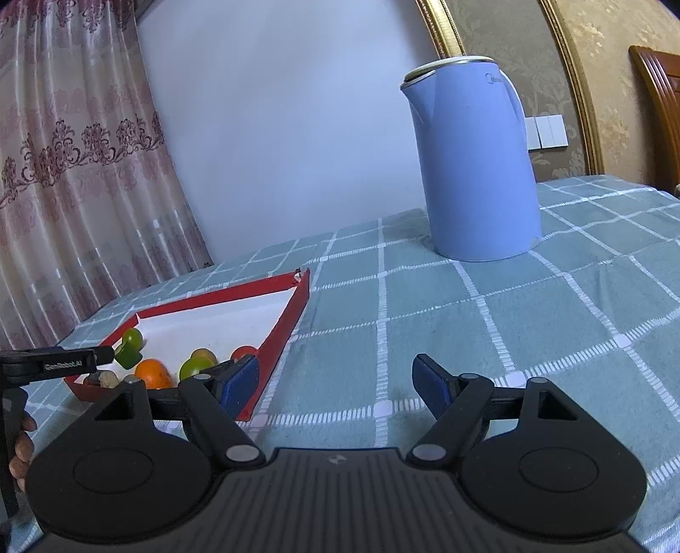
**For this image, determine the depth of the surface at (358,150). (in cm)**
97.3 cm

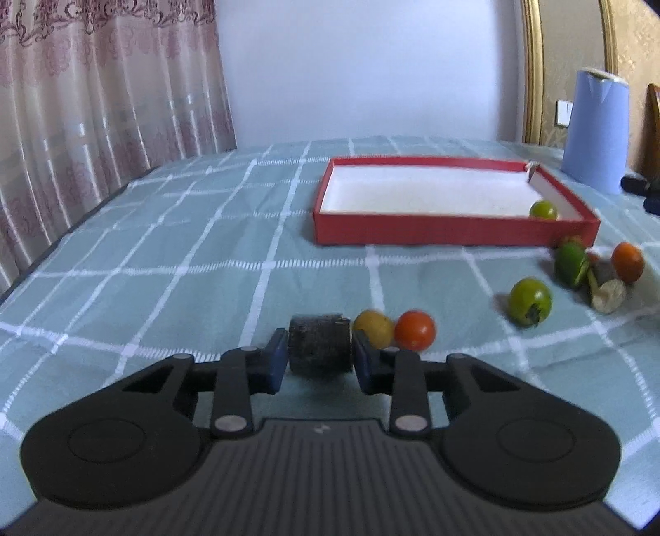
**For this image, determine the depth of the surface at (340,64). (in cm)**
98.1 cm

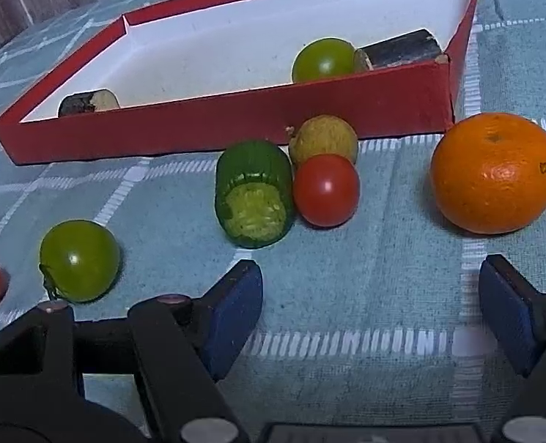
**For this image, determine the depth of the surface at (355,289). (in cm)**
17.8 cm

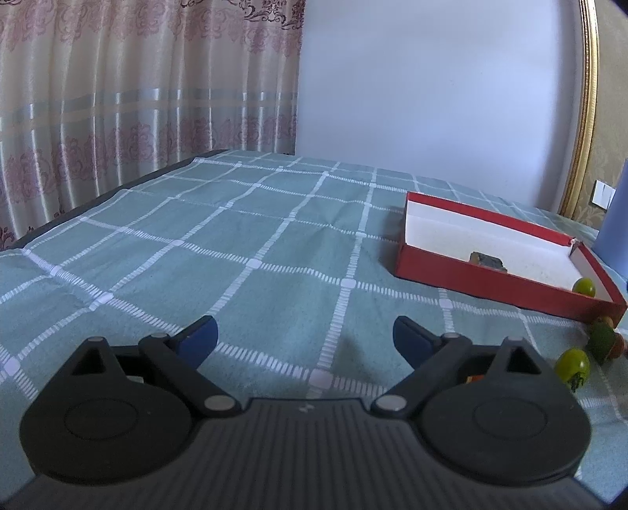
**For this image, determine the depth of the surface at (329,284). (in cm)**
24.4 cm

